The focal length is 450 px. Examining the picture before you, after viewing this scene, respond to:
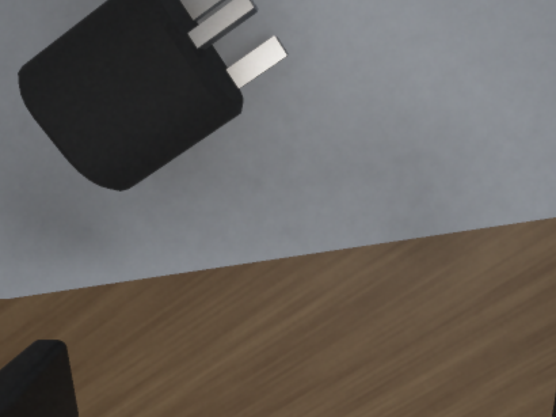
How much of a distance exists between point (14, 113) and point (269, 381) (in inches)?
5.00

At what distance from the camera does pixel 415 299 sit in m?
0.16

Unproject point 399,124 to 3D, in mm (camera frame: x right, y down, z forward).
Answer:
(39, -27, 142)

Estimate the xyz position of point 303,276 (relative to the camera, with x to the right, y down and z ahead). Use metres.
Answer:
(0.009, 0.024, 0.160)

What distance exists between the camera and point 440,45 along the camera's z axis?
0.13m

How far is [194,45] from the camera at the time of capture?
0.370 ft

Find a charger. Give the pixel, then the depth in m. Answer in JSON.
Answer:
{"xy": [143, 78], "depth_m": 0.110}

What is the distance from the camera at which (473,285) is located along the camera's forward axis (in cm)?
15.6

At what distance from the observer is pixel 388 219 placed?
0.496 feet

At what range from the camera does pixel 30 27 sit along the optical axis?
143 millimetres

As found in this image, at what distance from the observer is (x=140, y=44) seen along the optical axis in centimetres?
10.8

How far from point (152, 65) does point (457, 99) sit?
0.09 m

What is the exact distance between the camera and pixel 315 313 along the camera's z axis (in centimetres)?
16.4
